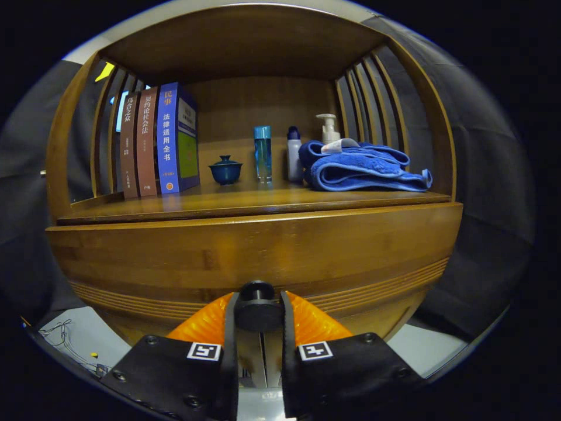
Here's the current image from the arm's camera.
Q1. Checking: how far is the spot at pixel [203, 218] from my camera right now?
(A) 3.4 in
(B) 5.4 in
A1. B

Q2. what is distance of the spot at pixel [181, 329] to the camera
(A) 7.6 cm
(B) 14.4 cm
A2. A

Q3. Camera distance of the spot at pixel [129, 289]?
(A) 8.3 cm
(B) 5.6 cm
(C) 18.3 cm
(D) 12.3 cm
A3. D

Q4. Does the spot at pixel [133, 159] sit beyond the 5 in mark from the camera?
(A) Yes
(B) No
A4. A

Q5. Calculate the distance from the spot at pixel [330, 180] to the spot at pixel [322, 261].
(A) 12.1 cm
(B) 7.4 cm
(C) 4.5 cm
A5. A

